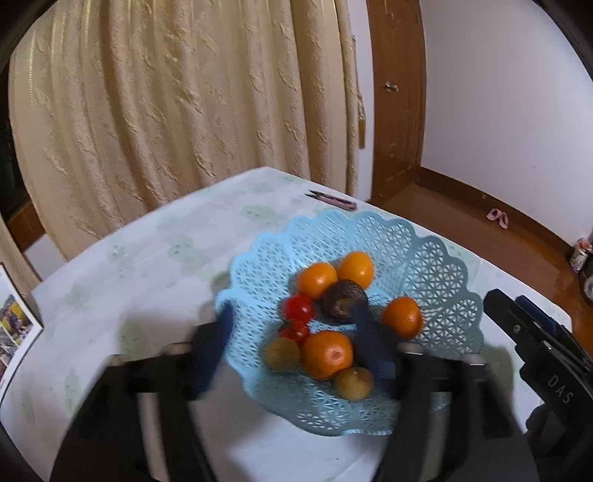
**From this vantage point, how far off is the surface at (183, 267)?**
28.0 cm

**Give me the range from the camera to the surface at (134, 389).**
5.6 cm

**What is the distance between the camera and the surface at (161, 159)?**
56.8 cm

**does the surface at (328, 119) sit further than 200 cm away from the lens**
no

